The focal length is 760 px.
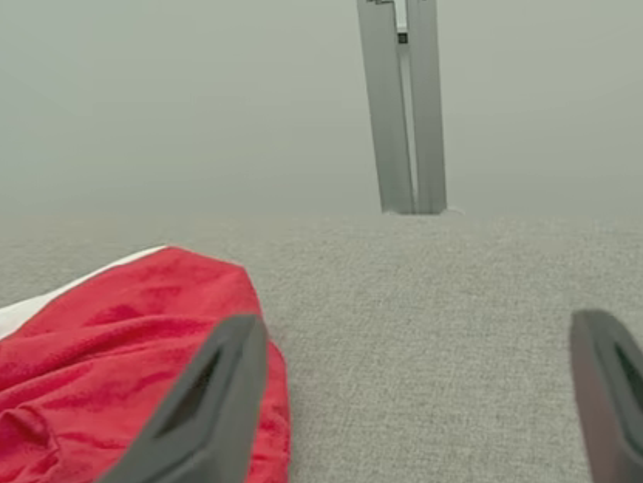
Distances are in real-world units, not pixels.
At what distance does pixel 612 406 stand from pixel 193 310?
0.881 ft

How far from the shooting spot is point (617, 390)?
0.088m

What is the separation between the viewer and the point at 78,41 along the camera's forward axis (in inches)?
35.96

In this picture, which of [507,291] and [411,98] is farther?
[411,98]

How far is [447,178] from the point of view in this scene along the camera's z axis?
0.842m

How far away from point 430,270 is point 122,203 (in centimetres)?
64.0

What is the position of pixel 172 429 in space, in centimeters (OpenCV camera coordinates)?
(-1.7, 2.2, 9.1)

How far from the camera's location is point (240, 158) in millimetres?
914

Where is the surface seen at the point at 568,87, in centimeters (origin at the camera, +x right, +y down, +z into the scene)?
(24.9, -15.5, 76.0)

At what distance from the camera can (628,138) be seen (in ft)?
2.501

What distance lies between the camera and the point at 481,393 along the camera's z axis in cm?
32.5

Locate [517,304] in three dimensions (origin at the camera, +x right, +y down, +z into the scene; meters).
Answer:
(0.101, 0.032, 0.388)

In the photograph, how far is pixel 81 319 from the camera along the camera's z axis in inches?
13.05

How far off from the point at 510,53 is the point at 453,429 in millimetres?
546

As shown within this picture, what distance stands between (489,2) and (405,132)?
0.530 feet

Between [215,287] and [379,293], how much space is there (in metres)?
0.102

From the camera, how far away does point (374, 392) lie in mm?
336

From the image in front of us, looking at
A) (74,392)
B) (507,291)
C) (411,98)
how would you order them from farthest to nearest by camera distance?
(411,98) > (507,291) > (74,392)

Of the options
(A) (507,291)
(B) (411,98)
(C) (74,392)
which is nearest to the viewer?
(C) (74,392)

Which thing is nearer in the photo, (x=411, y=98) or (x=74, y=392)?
(x=74, y=392)

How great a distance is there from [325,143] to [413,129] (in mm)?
104

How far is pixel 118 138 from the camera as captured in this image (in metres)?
0.954
